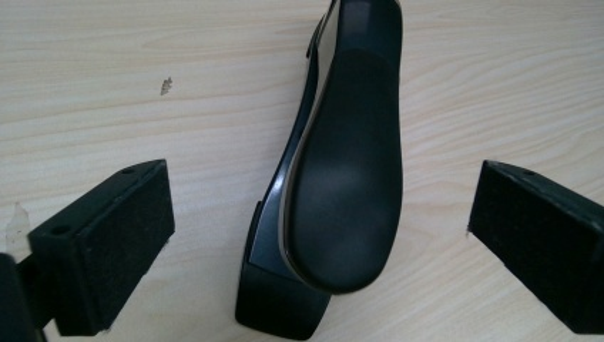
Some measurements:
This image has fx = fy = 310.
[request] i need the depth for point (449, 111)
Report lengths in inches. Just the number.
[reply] 10.0
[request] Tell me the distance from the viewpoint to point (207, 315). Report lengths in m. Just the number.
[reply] 0.149
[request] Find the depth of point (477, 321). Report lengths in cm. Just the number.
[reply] 17.6
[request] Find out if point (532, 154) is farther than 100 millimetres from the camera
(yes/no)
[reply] Yes.
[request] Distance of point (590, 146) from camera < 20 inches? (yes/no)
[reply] Yes.
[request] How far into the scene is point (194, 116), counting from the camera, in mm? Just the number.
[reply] 199
